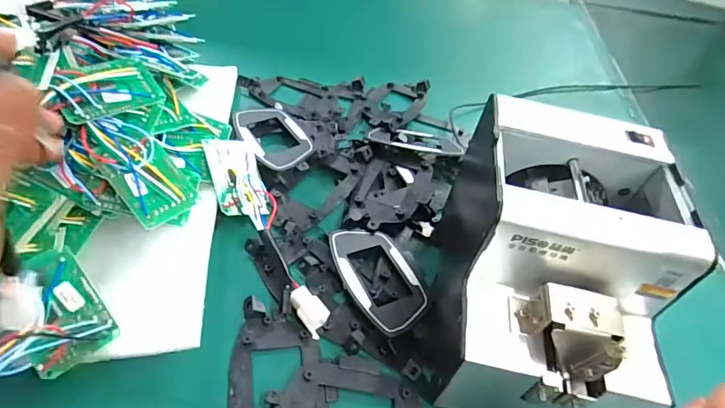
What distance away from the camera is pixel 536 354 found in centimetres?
27.5

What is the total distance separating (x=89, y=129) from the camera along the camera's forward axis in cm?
35.4

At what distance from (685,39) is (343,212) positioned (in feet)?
2.587

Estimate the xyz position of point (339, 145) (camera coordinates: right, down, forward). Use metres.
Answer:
(-0.023, -0.060, 0.481)

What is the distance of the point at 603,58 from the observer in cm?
73.0

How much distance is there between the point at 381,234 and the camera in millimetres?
410

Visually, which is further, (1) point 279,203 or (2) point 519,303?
(1) point 279,203

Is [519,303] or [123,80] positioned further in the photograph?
[123,80]

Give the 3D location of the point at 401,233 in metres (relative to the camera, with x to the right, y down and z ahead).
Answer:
(0.036, 0.027, 0.429)

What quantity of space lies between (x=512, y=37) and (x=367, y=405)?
30.53 inches

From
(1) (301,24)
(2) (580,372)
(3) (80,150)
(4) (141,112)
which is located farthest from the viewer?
(1) (301,24)

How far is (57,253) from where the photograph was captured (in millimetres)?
318

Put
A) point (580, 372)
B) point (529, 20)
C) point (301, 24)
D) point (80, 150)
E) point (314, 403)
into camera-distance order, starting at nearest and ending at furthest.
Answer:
1. point (580, 372)
2. point (314, 403)
3. point (80, 150)
4. point (529, 20)
5. point (301, 24)

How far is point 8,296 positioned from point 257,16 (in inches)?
36.21

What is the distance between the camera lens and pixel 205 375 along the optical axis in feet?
1.047

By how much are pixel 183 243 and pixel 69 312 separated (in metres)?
0.088

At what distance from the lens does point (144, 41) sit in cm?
44.8

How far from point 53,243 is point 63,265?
0.033 meters

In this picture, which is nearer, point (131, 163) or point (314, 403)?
point (314, 403)

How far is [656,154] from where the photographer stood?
0.319 m

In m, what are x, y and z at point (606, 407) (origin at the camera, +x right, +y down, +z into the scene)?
(0.159, 0.132, 0.305)

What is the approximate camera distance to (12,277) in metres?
0.239
